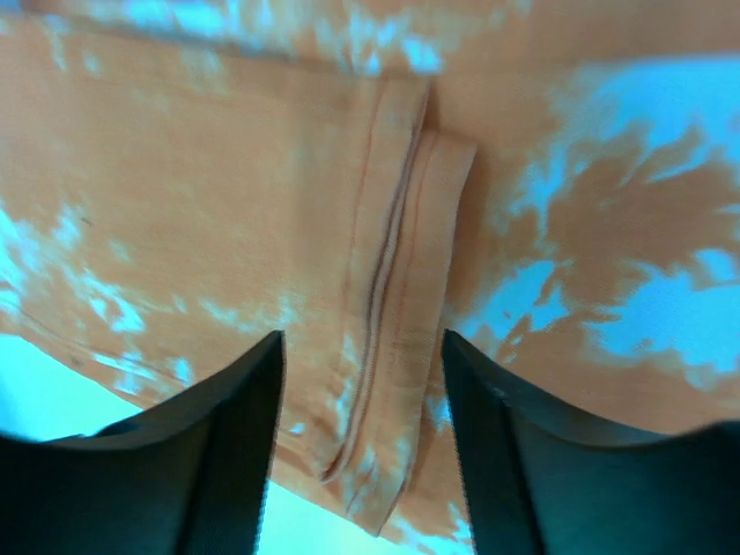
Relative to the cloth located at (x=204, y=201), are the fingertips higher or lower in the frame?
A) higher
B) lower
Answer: B
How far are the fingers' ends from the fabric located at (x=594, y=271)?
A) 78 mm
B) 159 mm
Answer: A
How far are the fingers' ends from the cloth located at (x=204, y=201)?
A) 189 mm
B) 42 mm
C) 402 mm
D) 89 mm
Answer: D
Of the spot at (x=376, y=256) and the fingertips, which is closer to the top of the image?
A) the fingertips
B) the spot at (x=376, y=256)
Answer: B
